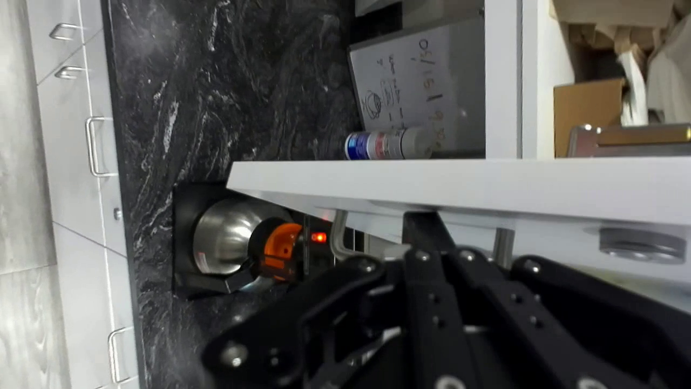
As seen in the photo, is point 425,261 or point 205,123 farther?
point 205,123

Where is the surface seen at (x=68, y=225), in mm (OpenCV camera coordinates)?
(-730, 79, 1035)

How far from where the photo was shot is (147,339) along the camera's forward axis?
68.2 cm

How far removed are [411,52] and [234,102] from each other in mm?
400

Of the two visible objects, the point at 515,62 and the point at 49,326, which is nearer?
the point at 515,62

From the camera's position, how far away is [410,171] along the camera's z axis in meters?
0.148

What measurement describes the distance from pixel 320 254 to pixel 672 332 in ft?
1.223

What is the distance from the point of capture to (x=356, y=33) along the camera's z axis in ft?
3.328

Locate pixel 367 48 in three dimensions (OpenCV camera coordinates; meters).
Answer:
(0.046, -0.350, 0.946)

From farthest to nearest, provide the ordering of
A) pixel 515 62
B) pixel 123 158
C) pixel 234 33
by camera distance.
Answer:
pixel 234 33, pixel 123 158, pixel 515 62

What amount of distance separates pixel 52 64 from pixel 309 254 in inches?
36.25

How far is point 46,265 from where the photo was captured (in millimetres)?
1270

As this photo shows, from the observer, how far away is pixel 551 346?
0.080 metres

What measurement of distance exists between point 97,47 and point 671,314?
80.8 centimetres

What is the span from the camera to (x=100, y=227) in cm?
79.0

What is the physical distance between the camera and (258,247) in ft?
2.085

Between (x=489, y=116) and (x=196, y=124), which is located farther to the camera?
(x=196, y=124)

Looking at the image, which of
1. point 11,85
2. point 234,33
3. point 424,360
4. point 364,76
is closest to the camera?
point 424,360

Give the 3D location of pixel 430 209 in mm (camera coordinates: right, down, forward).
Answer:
(33, 6, 160)

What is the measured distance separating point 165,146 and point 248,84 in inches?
8.36

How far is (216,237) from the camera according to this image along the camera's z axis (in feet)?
2.227

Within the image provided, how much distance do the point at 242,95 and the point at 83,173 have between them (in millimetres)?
391

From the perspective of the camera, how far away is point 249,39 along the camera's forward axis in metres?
0.796
